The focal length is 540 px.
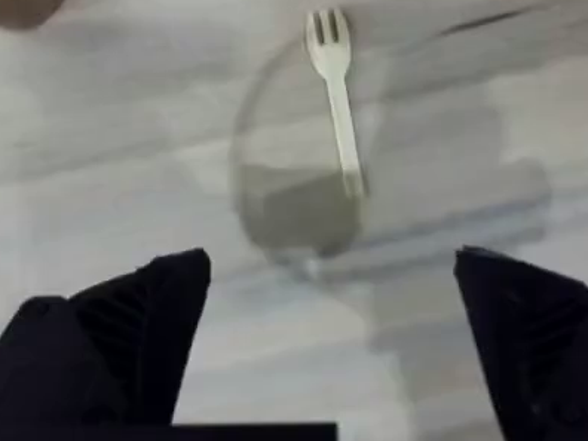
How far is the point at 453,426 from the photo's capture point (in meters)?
0.376

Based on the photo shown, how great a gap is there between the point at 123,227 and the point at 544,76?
0.919ft

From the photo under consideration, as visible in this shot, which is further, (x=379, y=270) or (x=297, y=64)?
(x=379, y=270)

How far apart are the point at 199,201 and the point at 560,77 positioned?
9.34 inches

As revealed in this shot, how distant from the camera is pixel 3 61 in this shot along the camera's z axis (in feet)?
1.109

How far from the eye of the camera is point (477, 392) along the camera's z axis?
370 millimetres

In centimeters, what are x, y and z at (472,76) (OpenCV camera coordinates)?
(11.0, -8.8, 32.7)

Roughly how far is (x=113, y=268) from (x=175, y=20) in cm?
16.1

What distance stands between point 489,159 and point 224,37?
179 millimetres

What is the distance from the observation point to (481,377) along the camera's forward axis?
14.45 inches

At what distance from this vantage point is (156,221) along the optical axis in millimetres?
355

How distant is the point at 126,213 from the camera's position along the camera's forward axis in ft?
1.163

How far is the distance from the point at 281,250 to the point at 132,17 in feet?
0.547

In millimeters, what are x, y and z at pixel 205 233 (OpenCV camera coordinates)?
(-57, 9, 355)

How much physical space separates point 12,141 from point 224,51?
14.4 centimetres

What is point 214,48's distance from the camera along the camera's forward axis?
0.331 m

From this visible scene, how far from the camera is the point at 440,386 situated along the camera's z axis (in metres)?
0.370

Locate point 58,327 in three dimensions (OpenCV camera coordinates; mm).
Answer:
(-67, 31, 160)

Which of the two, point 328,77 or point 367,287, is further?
point 367,287

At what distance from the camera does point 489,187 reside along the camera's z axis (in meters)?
0.341
